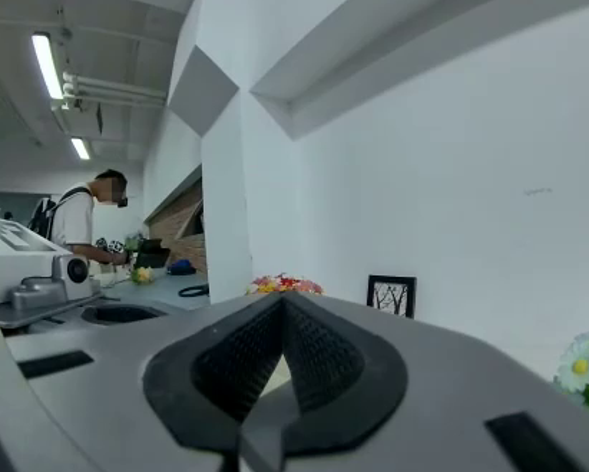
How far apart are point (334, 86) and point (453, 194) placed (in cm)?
42.9

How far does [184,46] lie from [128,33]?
6.330 feet

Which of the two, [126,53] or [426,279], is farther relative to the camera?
[126,53]

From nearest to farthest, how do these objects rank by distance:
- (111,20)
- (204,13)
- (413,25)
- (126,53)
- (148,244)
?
(413,25)
(204,13)
(111,20)
(126,53)
(148,244)

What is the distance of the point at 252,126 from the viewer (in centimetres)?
58.5

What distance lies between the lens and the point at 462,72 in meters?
0.289

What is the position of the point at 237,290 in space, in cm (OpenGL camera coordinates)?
(-17.5, -17.3, -67.0)

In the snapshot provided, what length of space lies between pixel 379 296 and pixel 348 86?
1.778ft

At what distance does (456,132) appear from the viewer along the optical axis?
13.17 inches

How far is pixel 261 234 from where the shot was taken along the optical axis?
1.956ft

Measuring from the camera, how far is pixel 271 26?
1.465 ft

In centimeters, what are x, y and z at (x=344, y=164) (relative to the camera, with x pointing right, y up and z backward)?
(13.5, 18.6, -54.4)

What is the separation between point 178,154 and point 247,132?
1246 mm

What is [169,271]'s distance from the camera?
1.574m

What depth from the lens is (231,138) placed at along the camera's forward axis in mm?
622

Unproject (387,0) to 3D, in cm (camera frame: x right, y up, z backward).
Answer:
(21.0, 47.4, -26.8)

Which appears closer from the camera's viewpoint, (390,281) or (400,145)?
(400,145)

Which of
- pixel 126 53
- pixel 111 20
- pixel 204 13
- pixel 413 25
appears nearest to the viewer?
pixel 413 25

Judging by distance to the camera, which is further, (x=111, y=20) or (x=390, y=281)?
(x=111, y=20)

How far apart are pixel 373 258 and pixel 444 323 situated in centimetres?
21.3

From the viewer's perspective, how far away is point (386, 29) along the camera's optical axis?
354 millimetres

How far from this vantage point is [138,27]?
48.48 inches

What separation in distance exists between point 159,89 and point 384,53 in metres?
3.210
